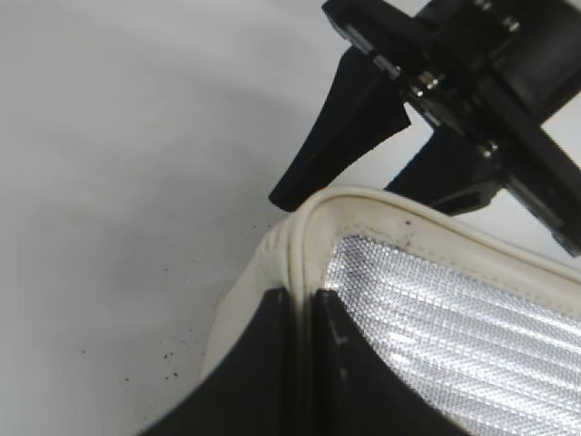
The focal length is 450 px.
nearer item, the spot at x=313, y=54 vs the spot at x=280, y=358: the spot at x=280, y=358
range the spot at x=65, y=121 to the spot at x=7, y=94: 1.5 in
the spot at x=204, y=225/the spot at x=328, y=328 farther from lens: the spot at x=204, y=225
measured distance the spot at x=202, y=120 to the spot at x=328, y=328: 8.8 in
